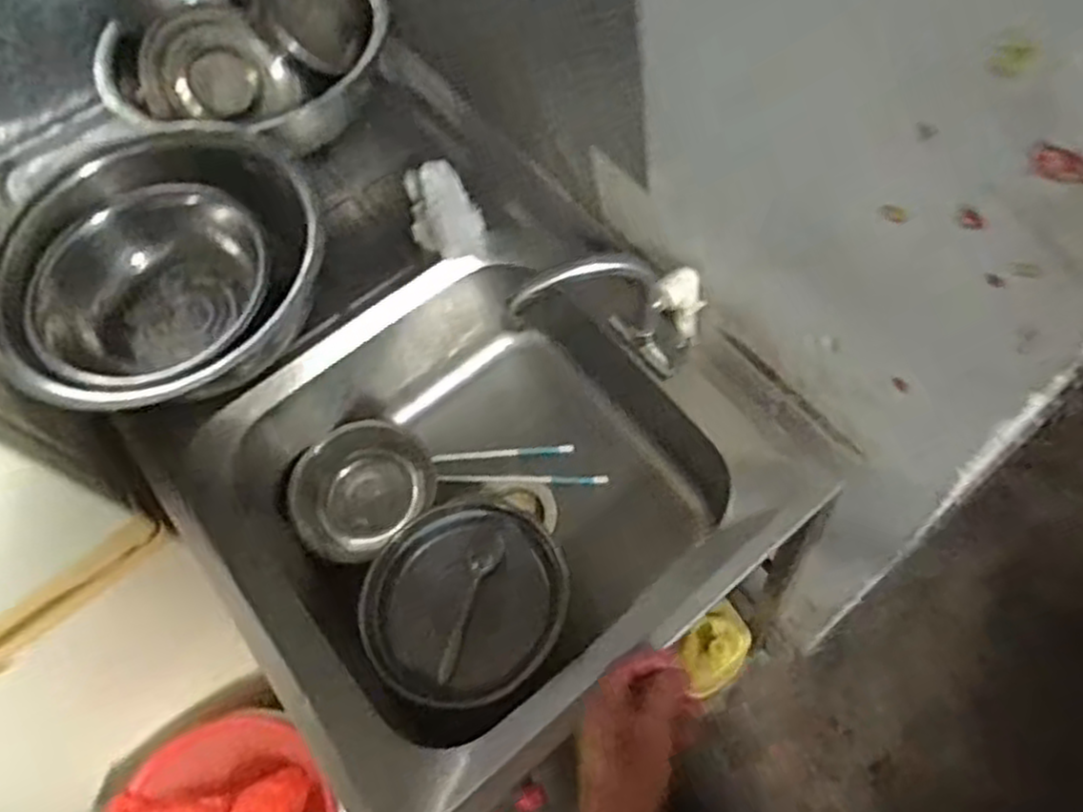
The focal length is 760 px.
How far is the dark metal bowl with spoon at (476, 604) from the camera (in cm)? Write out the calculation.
Edge pixels: (358, 602), (568, 601)
True size parallel to the image plane ≈ 22.2 cm
Size in the image = √((568 − 358)² + (602 − 601)²) = 210 px
Distance from the camera = focal length × true size ÷ size in the image = 760 × 22.2 ÷ 210 = 80.3 cm
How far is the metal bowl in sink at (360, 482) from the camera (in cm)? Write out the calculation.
Edge pixels: (300, 541), (414, 435)
True size parallel to the image plane ≈ 18.1 cm
Size in the image = √((414 − 300)² + (541 − 435)²) = 156 px
Distance from the camera = focal length × true size ÷ size in the image = 760 × 18.1 ÷ 156 = 88.2 cm
